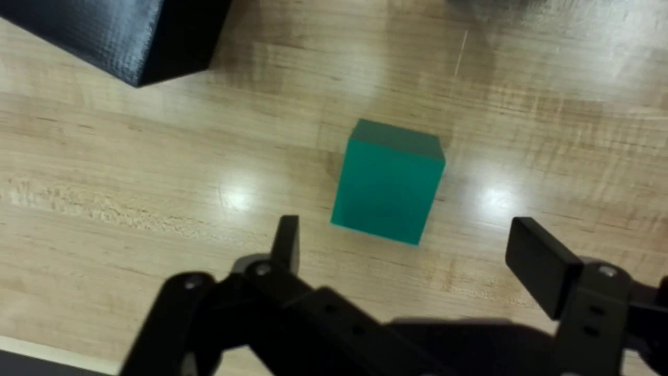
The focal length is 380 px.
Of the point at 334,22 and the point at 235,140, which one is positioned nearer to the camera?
the point at 334,22

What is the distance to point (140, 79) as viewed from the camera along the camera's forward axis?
14.8cm

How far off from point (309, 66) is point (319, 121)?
0.098 ft

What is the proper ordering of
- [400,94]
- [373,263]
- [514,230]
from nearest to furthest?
1. [514,230]
2. [400,94]
3. [373,263]

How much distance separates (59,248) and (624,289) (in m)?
0.326

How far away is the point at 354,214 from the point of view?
0.586 feet

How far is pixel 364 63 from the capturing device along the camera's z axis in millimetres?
200

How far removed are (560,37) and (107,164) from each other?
267 millimetres

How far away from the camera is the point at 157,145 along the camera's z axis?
0.234 m

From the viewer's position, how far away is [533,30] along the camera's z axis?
18.5cm

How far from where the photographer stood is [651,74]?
18.6 cm

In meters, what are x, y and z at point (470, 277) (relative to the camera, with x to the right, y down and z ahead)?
(0.087, 0.057, 0.243)

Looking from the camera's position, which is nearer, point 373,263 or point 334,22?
point 334,22

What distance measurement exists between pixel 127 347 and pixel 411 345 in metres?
0.304

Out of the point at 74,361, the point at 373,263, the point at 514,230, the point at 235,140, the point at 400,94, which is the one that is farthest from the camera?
the point at 74,361

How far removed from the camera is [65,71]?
22.4 cm

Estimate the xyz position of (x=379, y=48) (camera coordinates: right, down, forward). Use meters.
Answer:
(0.023, -0.072, 0.197)

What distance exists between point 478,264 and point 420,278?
37 millimetres

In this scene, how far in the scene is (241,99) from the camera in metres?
0.216

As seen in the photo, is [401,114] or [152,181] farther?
[152,181]

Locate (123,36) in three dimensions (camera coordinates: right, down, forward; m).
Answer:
(-0.078, -0.056, 0.142)

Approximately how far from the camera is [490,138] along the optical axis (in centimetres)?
20.8

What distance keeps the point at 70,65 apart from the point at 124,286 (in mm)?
154
